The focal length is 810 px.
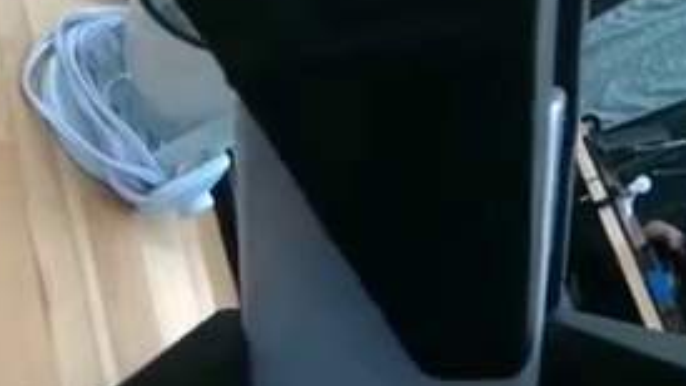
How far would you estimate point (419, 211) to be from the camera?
0.077 m

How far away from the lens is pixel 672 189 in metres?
3.299

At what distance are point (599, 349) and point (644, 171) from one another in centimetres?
346.2

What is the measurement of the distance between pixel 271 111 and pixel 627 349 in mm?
43

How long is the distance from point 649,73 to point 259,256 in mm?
3702

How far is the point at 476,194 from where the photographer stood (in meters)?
0.075

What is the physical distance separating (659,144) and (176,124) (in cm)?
319.7

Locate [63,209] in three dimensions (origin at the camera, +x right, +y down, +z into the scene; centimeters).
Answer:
(-17.0, 1.0, 48.9)

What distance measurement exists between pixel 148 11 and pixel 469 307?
38.3 cm

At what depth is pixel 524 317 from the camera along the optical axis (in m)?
0.082

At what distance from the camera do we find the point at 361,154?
0.248ft

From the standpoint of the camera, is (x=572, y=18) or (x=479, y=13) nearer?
(x=479, y=13)

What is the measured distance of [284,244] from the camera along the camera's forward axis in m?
0.091

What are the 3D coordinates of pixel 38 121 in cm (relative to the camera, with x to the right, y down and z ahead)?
(-18.9, -4.4, 50.0)

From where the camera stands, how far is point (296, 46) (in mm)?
72

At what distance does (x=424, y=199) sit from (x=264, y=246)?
23mm

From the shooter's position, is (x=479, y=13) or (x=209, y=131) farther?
(x=209, y=131)

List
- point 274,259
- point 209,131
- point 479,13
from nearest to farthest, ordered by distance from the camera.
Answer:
point 479,13
point 274,259
point 209,131

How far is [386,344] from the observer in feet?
0.301

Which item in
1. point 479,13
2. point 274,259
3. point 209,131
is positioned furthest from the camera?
point 209,131

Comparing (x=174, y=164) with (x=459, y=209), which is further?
(x=174, y=164)

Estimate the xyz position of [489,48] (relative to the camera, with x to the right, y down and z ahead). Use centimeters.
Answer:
(1.2, -1.2, 6.8)

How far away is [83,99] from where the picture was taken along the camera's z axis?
0.503 meters
